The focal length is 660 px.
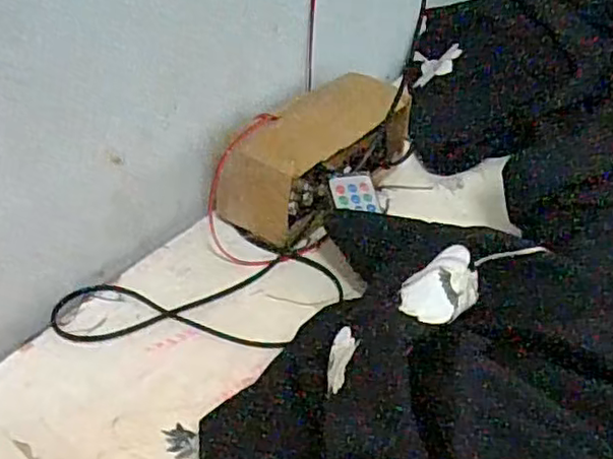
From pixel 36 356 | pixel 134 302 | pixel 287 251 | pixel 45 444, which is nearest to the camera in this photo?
pixel 45 444

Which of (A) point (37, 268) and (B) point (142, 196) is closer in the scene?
(A) point (37, 268)

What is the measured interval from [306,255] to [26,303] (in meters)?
0.208

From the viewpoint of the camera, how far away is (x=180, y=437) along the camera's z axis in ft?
1.319

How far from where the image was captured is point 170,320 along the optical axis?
470 mm

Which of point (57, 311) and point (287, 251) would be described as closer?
point (57, 311)

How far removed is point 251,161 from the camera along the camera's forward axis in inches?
19.95

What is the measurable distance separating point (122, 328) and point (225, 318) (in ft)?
0.234

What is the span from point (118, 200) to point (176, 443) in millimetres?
180

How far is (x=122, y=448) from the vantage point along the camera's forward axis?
15.43 inches

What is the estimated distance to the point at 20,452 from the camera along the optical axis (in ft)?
1.260

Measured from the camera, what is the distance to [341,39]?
0.982 m

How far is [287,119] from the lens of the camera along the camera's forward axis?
1.759 ft

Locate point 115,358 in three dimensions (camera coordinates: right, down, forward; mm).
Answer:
(-126, 85, 439)

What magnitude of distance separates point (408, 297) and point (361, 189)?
214 millimetres

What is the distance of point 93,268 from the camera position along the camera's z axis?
486 millimetres

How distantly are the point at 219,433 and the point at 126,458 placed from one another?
55mm

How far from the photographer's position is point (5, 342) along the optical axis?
1.452ft

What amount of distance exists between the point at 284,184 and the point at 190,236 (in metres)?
0.103

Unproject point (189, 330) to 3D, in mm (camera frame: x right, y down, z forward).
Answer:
(-82, 71, 466)

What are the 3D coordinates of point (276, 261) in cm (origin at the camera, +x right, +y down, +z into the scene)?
(-2.4, 2.5, 52.3)

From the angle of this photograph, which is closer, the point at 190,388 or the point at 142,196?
the point at 190,388

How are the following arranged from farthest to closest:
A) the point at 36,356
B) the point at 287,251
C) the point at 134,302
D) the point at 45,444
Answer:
the point at 287,251 → the point at 134,302 → the point at 36,356 → the point at 45,444
